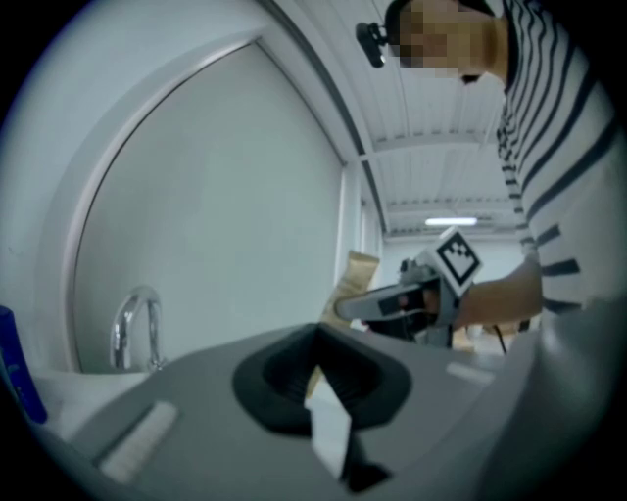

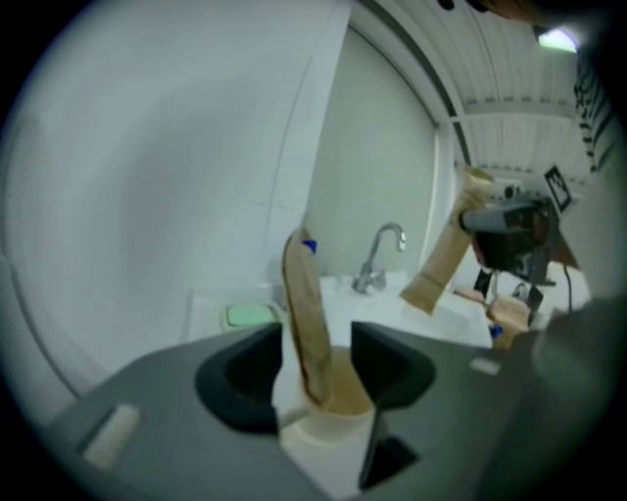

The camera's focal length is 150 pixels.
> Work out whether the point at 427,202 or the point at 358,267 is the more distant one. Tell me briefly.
Farther: the point at 427,202
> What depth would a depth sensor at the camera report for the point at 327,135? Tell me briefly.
Maybe 52.8 centimetres.
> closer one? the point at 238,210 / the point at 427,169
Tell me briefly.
Looks like the point at 238,210.
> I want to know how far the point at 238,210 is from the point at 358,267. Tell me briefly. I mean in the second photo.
Best guess: 67.0 centimetres.
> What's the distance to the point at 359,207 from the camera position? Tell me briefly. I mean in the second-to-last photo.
About 155.8 centimetres.
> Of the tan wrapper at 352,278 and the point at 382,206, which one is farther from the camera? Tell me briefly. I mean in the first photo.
Probably the point at 382,206.
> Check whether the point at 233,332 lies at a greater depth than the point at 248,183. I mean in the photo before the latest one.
Nope.
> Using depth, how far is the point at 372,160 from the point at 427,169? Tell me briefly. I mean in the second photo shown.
I'd say 95.4 centimetres.
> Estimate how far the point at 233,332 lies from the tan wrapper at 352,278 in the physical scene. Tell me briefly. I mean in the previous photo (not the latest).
About 55.2 centimetres, straight-line.
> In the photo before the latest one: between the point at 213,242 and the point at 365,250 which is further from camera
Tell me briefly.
The point at 365,250, it's more distant.
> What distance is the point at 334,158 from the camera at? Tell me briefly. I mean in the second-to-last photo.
The depth is 145.4 centimetres.
